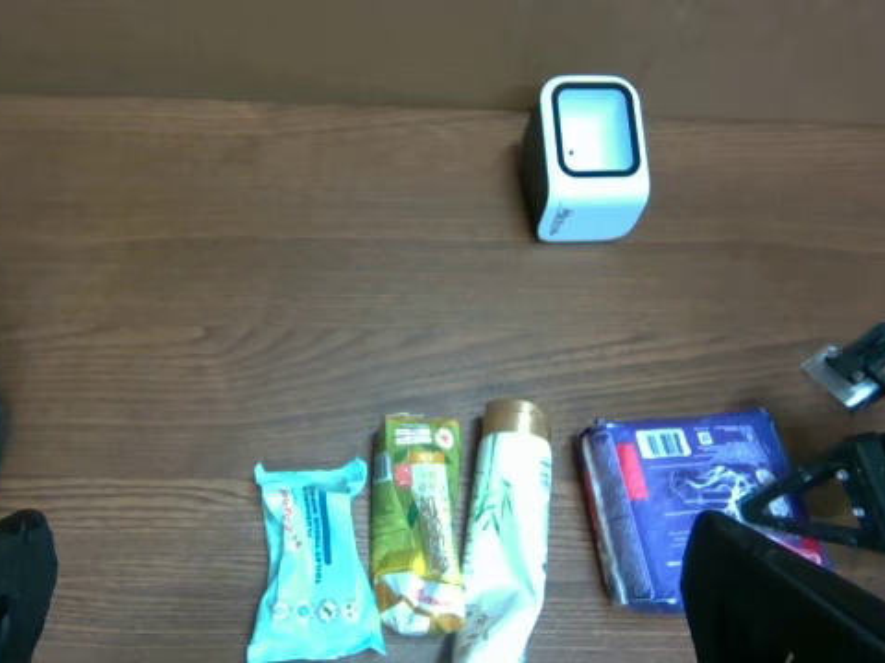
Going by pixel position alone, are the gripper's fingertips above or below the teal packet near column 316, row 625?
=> The gripper's fingertips appear above the teal packet near column 316, row 625 in the picture.
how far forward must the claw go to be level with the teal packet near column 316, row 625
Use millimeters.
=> 179 mm or so.
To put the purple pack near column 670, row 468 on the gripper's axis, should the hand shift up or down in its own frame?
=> In the gripper's own frame, pointing straight at the purple pack near column 670, row 468 requires the gripper to move down.
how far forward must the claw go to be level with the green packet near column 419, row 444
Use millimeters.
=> 254 mm or so.
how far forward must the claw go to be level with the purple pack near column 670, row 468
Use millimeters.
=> 244 mm or so.
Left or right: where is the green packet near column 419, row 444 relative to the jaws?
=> It's right for the green packet near column 419, row 444.
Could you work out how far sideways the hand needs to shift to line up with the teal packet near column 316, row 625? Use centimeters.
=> That's 2.6 cm left.
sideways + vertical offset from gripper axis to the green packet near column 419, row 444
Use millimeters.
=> It's 40 mm right and 169 mm down in the gripper's frame.
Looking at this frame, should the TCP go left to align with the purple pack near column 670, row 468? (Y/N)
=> N.
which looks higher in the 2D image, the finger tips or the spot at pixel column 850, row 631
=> The finger tips are higher in the 2D image.
